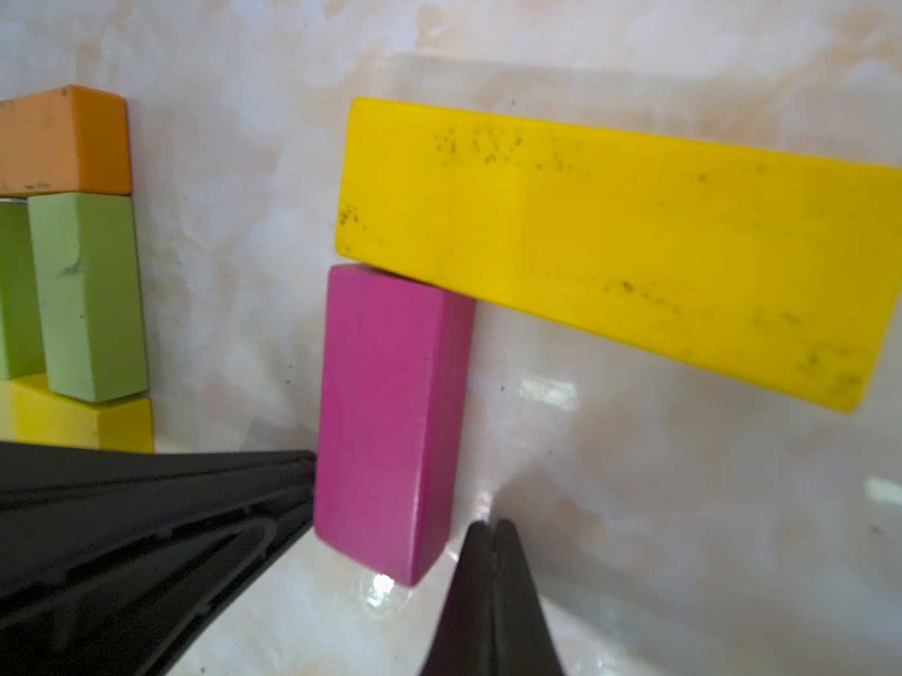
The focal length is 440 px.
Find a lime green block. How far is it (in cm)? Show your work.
Location: (81, 223)
Endpoints: (39, 301), (139, 291)
Span in the image = sqrt((139 - 39)^2 + (301 - 291)^2) = 100 px
Real span: about 3.1 cm
Distance = focal length * real span / span in the image = 440 * 3.1 / 100 = 13.6 cm
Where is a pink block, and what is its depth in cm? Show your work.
Location: (398, 323)
Endpoints: (370, 568), (403, 278)
Span in the image = sqrt((403 - 370)^2 + (568 - 278)^2) = 292 px
Real span: about 5.9 cm
Distance = focal length * real span / span in the image = 440 * 5.9 / 292 = 8.9 cm
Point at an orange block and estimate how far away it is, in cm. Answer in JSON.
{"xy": [38, 144], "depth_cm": 13.5}
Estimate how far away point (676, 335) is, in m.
0.065
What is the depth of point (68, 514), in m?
0.072
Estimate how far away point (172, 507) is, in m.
0.081
